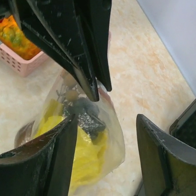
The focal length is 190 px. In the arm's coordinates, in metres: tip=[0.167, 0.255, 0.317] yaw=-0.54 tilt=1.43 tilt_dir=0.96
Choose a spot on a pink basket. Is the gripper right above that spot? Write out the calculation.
Pink basket: pixel (4, 49)
Where the gripper would land: (39, 171)
Gap right in the image: about -0.121 m
Gap up in the image: about 0.202 m
Image right, in the arm's axes = (cos(yaw), sin(yaw)) = (cos(-0.54), sin(-0.54)) = (0.858, -0.514)
Image up, in the arm's axes = (-sin(yaw), cos(yaw)) = (0.514, 0.858)
Move = gap right * image right + gap up * image up = -0.121 * (0.858, -0.514) + 0.202 * (0.514, 0.858) = (0.000, 0.236) m
Target = tip + move = (0.167, 0.255) + (0.000, 0.236) = (0.167, 0.491) m
Distance to move = sqrt(0.000^2 + 0.236^2) = 0.236 m
Lined up (within 0.02 m)? 0.236 >= 0.02, so no
